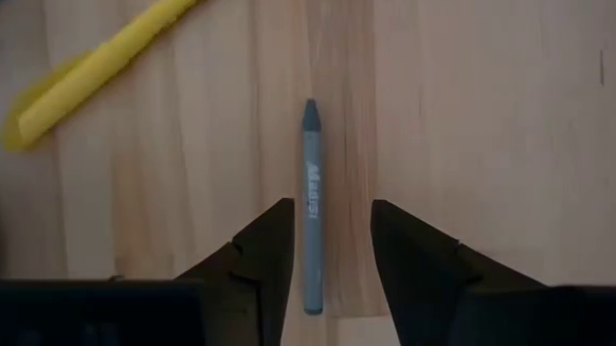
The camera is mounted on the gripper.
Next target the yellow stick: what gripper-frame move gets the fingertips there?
0.094 m to the left, 0.047 m up and 0.049 m forward in the gripper frame.
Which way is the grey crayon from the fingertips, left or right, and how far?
Just about 0.009 m to the left.
